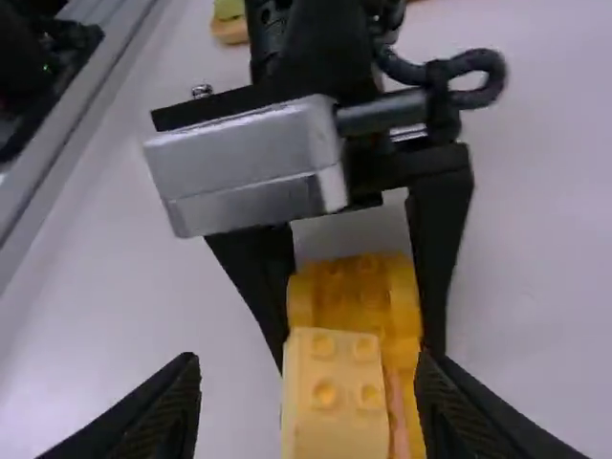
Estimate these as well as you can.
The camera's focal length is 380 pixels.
| tool-frame up/down offset to the pale block located at column 335, row 392 | 0.028 metres down |
| lateral gap to the pale block located at column 335, row 392 | 0.008 metres to the right |
| axial distance tip to the pale block located at column 335, row 392 | 0.018 metres |
